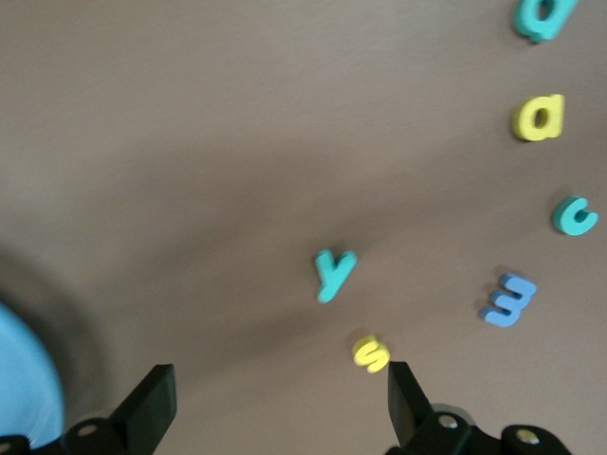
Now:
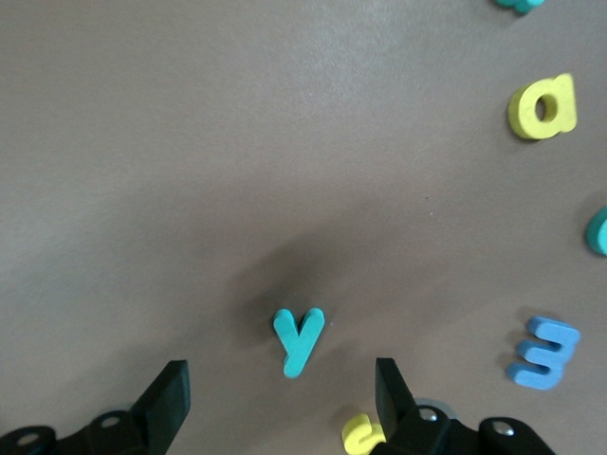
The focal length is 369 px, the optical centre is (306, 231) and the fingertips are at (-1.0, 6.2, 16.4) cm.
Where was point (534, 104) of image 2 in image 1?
[532, 114]
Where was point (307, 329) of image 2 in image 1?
[342, 266]
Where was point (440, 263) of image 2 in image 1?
[444, 226]
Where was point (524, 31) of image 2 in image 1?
[534, 57]
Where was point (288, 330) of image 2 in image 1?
[327, 266]
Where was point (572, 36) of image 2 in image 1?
[569, 66]
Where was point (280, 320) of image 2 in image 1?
[321, 258]
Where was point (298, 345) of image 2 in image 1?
[333, 278]
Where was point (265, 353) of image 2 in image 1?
[304, 282]
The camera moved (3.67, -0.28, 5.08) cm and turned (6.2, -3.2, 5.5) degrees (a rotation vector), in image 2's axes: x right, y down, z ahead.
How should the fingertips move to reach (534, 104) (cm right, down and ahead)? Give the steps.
Match in image 1: (532, 114)
Lens distortion: small
With the camera's turn undone = (532, 114) rotated by (-6.2, 3.2, -5.5) degrees = (543, 131)
Parallax in y = 131 − 104 = 27 px
Pixels from centre = 131 − 231 = -100 px
Depth = (focal length × move down − pixels from centre × move ahead) ÷ parallax = (369 × (-0.28) − (-100) × 5.08) ÷ 27 = (-103.32 − (-508)) ÷ 27 = 404.68 ÷ 27 = 15.0 cm
Right of the camera = (x − centre x) × depth ÷ focal length = (534 − 306) × 15.0 ÷ 369 = 9.3 cm
Down from the camera = (y − centre y) × depth ÷ focal length = (104 − 231) × 15.0 ÷ 369 = -5.2 cm
Offset = (right, down, depth) − fingertips = (9.3, -5.2, 15.0) − (-1.0, 6.2, 16.4) = (10.3, -11.4, -1.4) cm
Between the fingers? no
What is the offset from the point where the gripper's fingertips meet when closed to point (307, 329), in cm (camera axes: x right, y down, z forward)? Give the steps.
Match in image 1: (342, 266)
Lens distortion: small
With the camera's turn undone = (342, 266) rotated by (-6.2, 3.2, -5.5) degrees = (369, 302)
Parallax in x = 369 − 307 = 62 px
Pixels from centre = 369 − 306 = 63 px
Depth = (focal length × move right − pixels from centre × move ahead) ÷ parallax = (369 × 3.67 − 63 × 5.08) ÷ 62 = (1354.23 − 320.04) ÷ 62 = 1034.19 ÷ 62 = 16.7 cm
Right of the camera = (x − centre x) × depth ÷ focal length = (307 − 306) × 16.7 ÷ 369 = 0.0 cm
Down from the camera = (y − centre y) × depth ÷ focal length = (329 − 231) × 16.7 ÷ 369 = 4.4 cm
Offset = (right, down, depth) − fingertips = (0.0, 4.4, 16.7) − (-1.0, 6.2, 16.4) = (1.0, -1.8, 0.3) cm
Between the fingers? maybe
